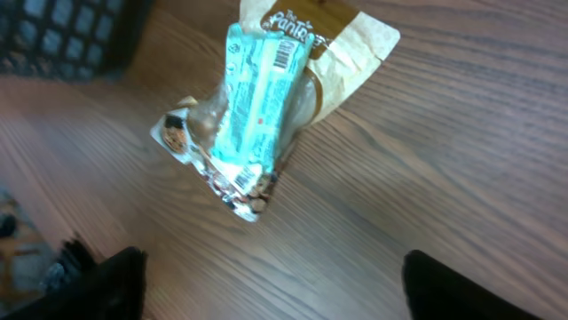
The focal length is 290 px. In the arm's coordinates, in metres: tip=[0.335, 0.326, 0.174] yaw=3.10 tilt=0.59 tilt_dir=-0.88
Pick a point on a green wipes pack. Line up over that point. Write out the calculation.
Green wipes pack: pixel (267, 56)
Spot straight below the gripper: (362, 197)
Gap right in the picture ≈ -0.072 m
Gap up in the picture ≈ 0.121 m
Picture right, in the arm's axes = (cos(yaw), sin(yaw)) = (cos(3.10), sin(3.10)) = (-0.999, 0.042)
Picture up, in the arm's axes = (-sin(yaw), cos(yaw)) = (-0.042, -0.999)
Move = gap right × picture right + gap up × picture up = -0.072 × (-0.999, 0.042) + 0.121 × (-0.042, -0.999) = (0.067, -0.124) m
Target = tip + move = (0.335, 0.326) + (0.067, -0.124) = (0.402, 0.202) m
Length of the move = √(0.067² + (-0.124)²) = 0.141 m
Lined up before moving (within 0.02 m)? 0.141 ≥ 0.02, so no
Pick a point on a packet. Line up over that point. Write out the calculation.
Packet: pixel (351, 41)
Spot straight below the gripper: (362, 197)
Gap right in the picture ≈ -0.009 m
Gap up in the picture ≈ 0.138 m
Picture right, in the arm's axes = (cos(yaw), sin(yaw)) = (cos(3.10), sin(3.10)) = (-0.999, 0.042)
Picture up, in the arm's axes = (-sin(yaw), cos(yaw)) = (-0.042, -0.999)
Move = gap right × picture right + gap up × picture up = -0.009 × (-0.999, 0.042) + 0.138 × (-0.042, -0.999) = (0.003, -0.138) m
Target = tip + move = (0.335, 0.326) + (0.003, -0.138) = (0.338, 0.188) m
Length of the move = √(0.003² + (-0.138)²) = 0.138 m
Lined up before moving (within 0.02 m)? 0.138 ≥ 0.02, so no
